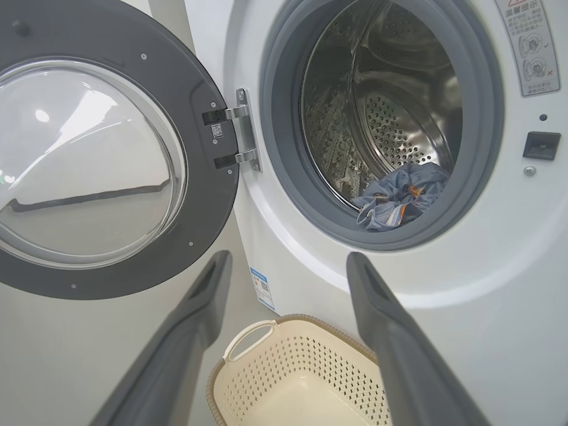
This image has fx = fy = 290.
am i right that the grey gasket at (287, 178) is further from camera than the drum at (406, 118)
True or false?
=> false
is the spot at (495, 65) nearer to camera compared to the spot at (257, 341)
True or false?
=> true
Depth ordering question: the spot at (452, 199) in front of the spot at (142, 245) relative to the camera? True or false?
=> true
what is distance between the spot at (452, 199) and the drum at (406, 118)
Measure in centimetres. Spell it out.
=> thirty-nine centimetres
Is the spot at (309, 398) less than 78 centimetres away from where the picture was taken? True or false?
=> true
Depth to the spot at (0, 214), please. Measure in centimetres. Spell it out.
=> thirty-four centimetres
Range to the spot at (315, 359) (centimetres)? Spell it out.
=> fifty-three centimetres
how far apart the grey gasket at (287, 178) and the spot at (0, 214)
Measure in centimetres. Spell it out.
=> thirty-nine centimetres
